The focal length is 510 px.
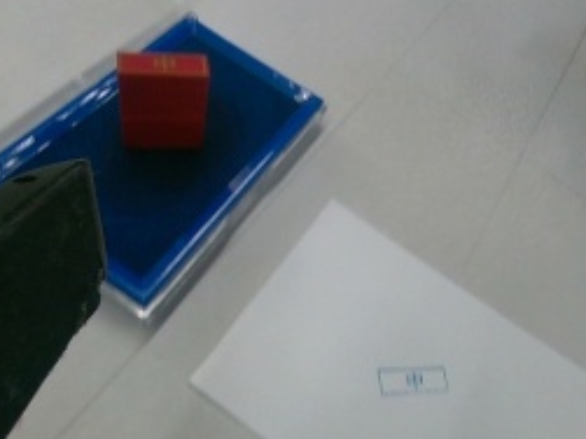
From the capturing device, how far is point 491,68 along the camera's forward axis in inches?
12.72

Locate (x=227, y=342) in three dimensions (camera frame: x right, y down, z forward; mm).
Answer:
(-25, 47, 195)

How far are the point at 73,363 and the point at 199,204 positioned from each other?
0.074 metres

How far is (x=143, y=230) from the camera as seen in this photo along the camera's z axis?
197 millimetres

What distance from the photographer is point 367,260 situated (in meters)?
0.228

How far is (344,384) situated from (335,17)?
222 millimetres

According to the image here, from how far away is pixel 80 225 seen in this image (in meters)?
0.083

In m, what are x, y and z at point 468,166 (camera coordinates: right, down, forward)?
(0.095, -0.029, 0.272)

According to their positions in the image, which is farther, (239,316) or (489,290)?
(489,290)

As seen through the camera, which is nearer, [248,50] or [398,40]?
[248,50]

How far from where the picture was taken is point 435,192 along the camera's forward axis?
0.846 ft

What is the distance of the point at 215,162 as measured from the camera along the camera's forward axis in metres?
0.220

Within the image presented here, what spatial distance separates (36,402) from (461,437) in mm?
156

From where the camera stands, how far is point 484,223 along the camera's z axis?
25.5 centimetres

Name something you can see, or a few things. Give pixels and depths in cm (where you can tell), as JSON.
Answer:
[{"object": "shallow clear-plastic case", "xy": [281, 141]}, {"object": "white paper sheet", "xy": [405, 395], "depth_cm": 19.9}, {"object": "transparent lid", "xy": [5, 40]}, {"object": "small red rectangular block", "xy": [164, 99], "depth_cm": 19.3}]

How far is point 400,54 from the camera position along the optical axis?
309mm

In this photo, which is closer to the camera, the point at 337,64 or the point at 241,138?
the point at 241,138

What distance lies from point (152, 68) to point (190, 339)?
100mm
